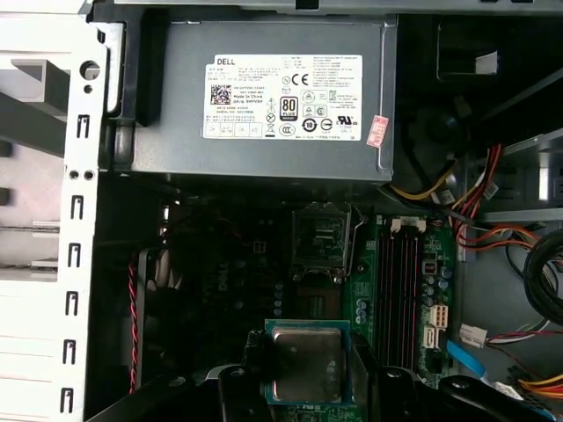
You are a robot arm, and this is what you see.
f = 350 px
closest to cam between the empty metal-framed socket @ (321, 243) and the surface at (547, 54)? surface at (547, 54)
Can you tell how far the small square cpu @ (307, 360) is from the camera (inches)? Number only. 5.9
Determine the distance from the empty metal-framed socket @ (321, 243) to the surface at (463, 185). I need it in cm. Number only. 13.9
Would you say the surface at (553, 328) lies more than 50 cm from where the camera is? No.
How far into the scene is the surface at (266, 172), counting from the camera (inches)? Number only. 6.8
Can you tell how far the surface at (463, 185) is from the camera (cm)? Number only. 31.2
